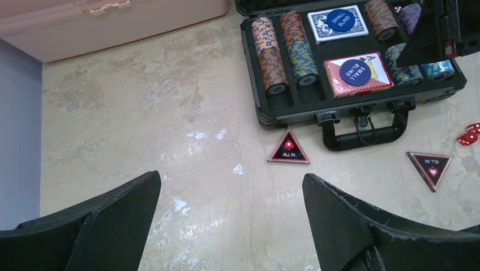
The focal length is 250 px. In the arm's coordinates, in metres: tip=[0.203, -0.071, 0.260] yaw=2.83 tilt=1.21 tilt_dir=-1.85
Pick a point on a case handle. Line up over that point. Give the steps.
Case handle: pixel (375, 136)
Where the gripper would land: (249, 209)
Gap right in the picture ≈ 0.200 m
Gap up in the picture ≈ 0.109 m
Picture right, in the arm's axes = (cos(yaw), sin(yaw)) = (cos(2.83), sin(2.83)) = (-0.952, 0.307)
Picture up, in the arm's axes = (-sin(yaw), cos(yaw)) = (-0.307, -0.952)
Move = gap right × picture right + gap up × picture up = 0.200 × (-0.952, 0.307) + 0.109 × (-0.307, -0.952) = (-0.224, -0.042) m
Goal = tip + move = (0.203, -0.071) + (-0.224, -0.042) = (-0.021, -0.113) m
Length of the move = √((-0.224)² + (-0.042)²) = 0.228 m
Already lined up (within 0.02 m)? 0.228 ≥ 0.02, so no
